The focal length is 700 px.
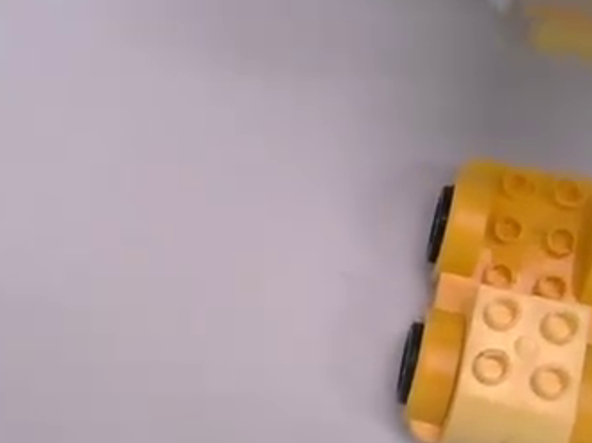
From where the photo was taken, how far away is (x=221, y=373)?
0.803ft

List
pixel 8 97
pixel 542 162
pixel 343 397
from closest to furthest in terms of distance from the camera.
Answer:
1. pixel 343 397
2. pixel 542 162
3. pixel 8 97

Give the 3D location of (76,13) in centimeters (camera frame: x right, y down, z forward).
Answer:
(-9.5, -9.0, 29.9)

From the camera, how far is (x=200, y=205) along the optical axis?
0.266 metres

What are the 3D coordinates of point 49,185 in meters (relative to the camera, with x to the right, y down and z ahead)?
(-0.099, -0.015, 0.273)

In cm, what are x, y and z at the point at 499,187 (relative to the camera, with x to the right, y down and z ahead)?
(6.6, -1.1, 23.8)

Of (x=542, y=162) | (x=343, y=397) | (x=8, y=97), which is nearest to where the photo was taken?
(x=343, y=397)

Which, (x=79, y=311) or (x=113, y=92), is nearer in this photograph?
(x=79, y=311)

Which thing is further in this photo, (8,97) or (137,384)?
(8,97)

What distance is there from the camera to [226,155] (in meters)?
0.272

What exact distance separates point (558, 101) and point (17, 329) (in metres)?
0.219

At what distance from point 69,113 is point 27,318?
86 millimetres

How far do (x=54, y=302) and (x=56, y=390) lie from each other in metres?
0.033

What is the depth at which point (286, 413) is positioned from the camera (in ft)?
0.785

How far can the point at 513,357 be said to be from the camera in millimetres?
203

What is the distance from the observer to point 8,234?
268mm

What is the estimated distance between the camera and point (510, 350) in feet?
0.670

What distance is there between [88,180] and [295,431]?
12.5 centimetres

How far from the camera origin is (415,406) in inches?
8.42

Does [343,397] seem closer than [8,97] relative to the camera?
Yes

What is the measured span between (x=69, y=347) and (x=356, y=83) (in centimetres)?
14.9

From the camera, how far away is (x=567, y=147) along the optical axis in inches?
10.41

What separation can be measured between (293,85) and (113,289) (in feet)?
0.348
